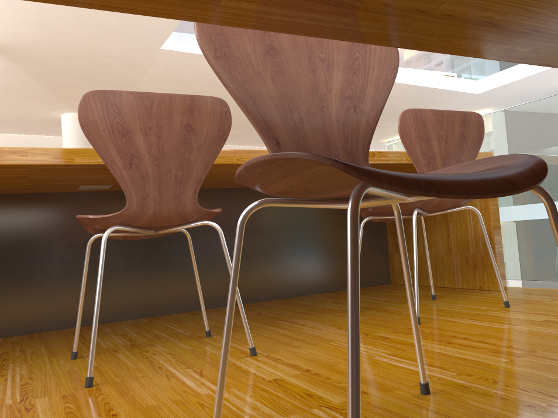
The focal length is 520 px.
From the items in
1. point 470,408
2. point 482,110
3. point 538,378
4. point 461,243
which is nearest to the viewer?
point 470,408

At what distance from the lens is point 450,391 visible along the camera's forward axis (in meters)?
0.95

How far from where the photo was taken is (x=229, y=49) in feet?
2.64

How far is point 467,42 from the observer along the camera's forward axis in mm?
716

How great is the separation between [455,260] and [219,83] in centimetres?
592

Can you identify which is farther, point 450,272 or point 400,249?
point 450,272

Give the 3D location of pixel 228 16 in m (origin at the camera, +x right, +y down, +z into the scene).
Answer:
(-0.06, -0.22, 0.58)

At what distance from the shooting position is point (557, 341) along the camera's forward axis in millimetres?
1264

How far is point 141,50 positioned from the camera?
6.38 m

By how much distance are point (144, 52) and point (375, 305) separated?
5343mm

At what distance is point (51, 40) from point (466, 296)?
18.0 ft

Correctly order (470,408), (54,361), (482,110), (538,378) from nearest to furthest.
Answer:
1. (470,408)
2. (538,378)
3. (54,361)
4. (482,110)

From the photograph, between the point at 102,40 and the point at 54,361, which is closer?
the point at 54,361

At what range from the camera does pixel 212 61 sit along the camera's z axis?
784 millimetres

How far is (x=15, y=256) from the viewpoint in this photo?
2.05 metres

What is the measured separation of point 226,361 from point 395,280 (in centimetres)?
219

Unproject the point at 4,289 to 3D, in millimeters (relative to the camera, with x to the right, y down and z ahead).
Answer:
(-1062, 314, 2026)

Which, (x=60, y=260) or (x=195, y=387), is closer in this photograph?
(x=195, y=387)

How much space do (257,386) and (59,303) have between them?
1324 mm

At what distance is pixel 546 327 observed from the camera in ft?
4.68

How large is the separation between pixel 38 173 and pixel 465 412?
136 centimetres

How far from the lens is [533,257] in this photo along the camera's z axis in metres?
2.21

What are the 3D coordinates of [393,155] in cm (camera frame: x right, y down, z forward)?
(45, -21, 201)
